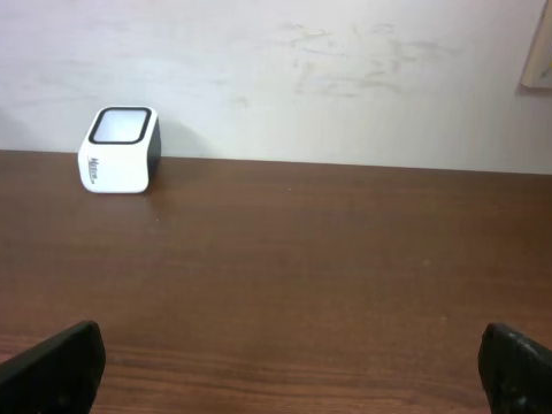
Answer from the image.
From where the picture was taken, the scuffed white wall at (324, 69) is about 56 cm away.
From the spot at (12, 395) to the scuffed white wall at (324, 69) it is 57 cm.
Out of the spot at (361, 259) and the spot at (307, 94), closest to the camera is the spot at (361, 259).
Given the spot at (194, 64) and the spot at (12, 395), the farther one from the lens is the spot at (194, 64).
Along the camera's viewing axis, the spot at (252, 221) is 47 cm out.
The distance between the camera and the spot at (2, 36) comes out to 57 cm.
